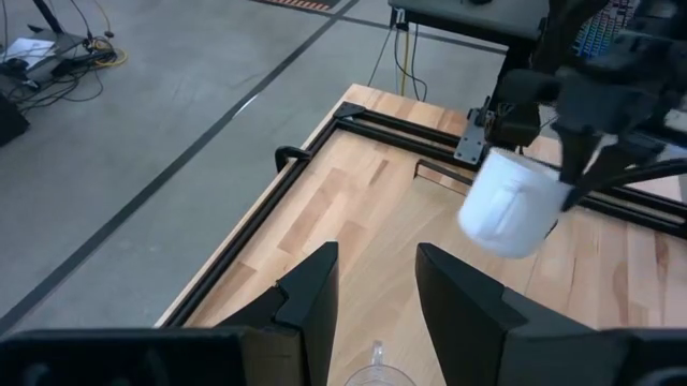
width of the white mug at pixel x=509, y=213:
9 centimetres
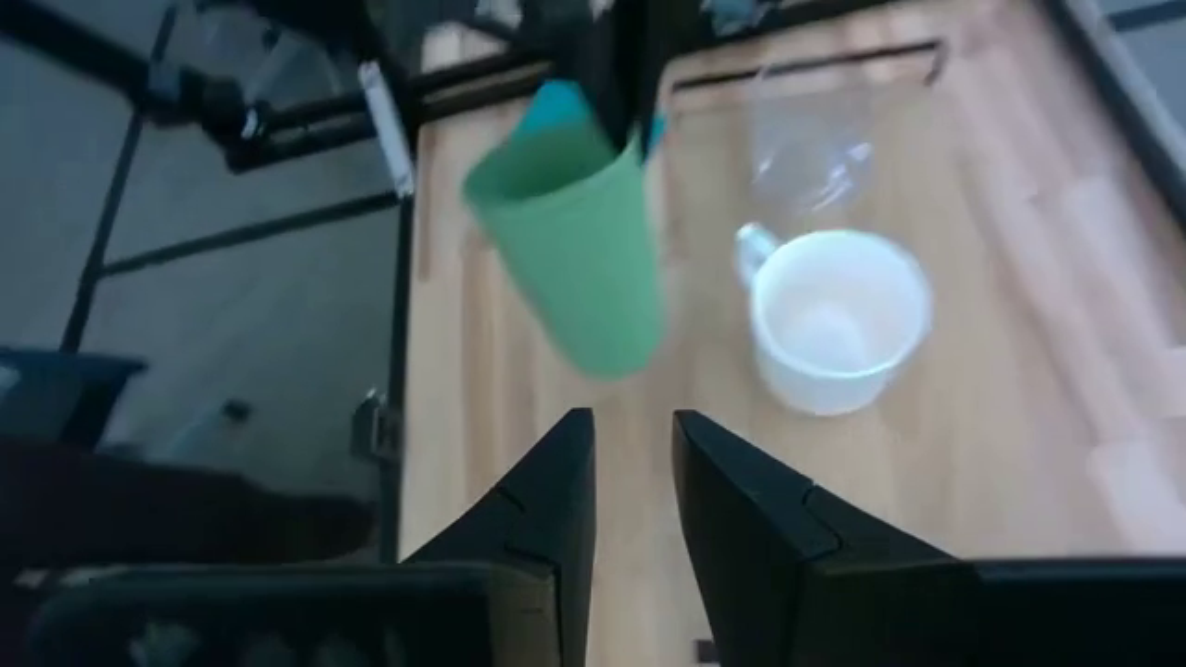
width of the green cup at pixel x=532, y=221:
7 centimetres
